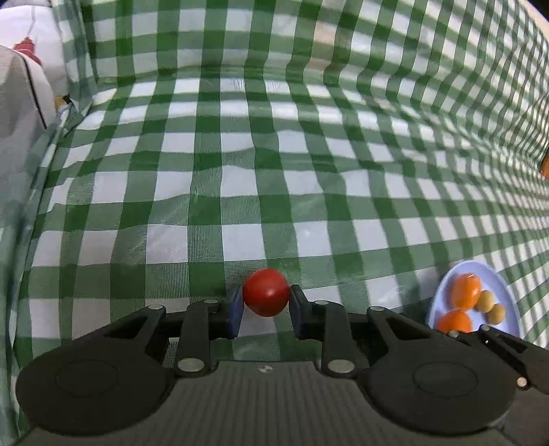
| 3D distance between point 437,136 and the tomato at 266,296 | 16 inches. |
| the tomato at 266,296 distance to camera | 6 inches. |
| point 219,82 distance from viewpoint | 12 inches. |
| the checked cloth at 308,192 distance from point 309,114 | 5 inches. |
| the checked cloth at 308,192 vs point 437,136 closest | The checked cloth at 308,192. |
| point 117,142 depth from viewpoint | 9 inches. |
